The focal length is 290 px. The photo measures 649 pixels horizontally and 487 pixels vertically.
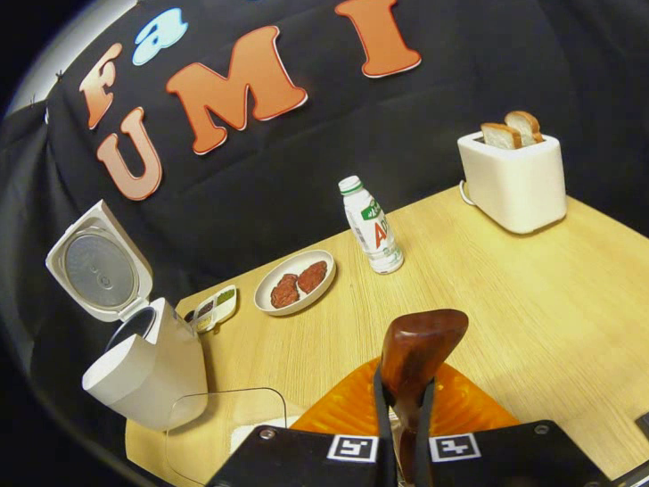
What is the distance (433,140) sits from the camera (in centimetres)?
66.3

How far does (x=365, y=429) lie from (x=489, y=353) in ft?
0.818

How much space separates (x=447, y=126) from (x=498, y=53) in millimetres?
297

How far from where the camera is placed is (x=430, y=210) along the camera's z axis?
61.9 centimetres

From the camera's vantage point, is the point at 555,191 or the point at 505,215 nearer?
the point at 555,191

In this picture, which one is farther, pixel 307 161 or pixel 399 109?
pixel 307 161

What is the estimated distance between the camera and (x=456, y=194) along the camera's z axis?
622 mm

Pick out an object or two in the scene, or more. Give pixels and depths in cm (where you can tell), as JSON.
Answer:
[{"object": "toaster", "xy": [515, 182], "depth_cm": 32.7}, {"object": "rice cooker", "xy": [139, 360]}, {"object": "plate", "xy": [294, 282], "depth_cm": 60.9}, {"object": "small sauce dish", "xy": [212, 309], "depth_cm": 70.4}, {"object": "wooden spoon", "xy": [415, 350], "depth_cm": 8.8}, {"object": "upright bottle", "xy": [373, 226], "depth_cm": 44.8}]

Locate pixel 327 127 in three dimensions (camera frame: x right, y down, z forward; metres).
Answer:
(-0.006, -0.330, 0.677)

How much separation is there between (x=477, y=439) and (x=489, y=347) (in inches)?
9.93

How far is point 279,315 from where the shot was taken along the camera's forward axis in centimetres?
53.6

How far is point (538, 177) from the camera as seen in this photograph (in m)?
0.307

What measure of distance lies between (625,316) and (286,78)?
837mm

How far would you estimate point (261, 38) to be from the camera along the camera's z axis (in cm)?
55.0

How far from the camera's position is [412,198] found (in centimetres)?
75.8

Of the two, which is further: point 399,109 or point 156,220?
point 156,220

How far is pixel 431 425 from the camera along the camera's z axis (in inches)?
2.90

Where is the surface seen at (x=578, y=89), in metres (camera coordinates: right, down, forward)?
(0.659, -0.497, 0.436)
